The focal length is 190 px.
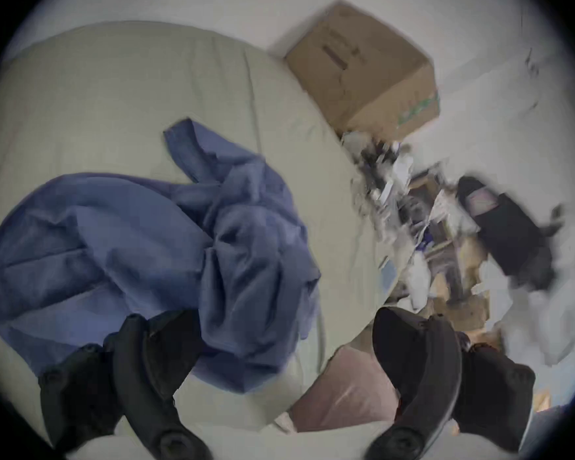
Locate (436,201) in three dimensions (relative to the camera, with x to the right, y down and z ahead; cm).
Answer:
(180.7, -34.2, 177.2)

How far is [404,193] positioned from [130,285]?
2.921ft

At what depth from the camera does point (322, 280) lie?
32.5 centimetres

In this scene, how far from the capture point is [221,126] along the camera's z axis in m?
0.29

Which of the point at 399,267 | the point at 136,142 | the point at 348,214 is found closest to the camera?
the point at 136,142

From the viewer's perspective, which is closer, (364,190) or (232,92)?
(232,92)

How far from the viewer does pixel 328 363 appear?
258mm

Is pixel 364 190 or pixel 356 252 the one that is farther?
pixel 364 190

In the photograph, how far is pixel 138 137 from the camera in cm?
18.4

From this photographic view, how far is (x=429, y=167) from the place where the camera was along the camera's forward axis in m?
2.04

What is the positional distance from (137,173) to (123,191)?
0.04m

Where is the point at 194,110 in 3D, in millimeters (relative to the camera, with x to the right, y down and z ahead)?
(-165, -211, 260)

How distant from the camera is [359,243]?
0.46 m

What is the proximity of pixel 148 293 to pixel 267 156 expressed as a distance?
11.81 inches

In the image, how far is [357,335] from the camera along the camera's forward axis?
1.128 feet

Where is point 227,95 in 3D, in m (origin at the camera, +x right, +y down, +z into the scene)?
(-0.133, -0.298, 0.329)

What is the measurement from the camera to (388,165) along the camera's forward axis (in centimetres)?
60.4

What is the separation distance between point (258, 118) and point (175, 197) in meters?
0.28

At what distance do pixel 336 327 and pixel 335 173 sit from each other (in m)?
0.40

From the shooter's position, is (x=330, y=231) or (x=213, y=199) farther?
(x=330, y=231)

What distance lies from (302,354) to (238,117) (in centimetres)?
44.3

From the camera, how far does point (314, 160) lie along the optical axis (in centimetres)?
45.4

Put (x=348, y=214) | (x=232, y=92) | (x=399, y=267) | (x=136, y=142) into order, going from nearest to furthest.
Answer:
1. (x=136, y=142)
2. (x=232, y=92)
3. (x=348, y=214)
4. (x=399, y=267)
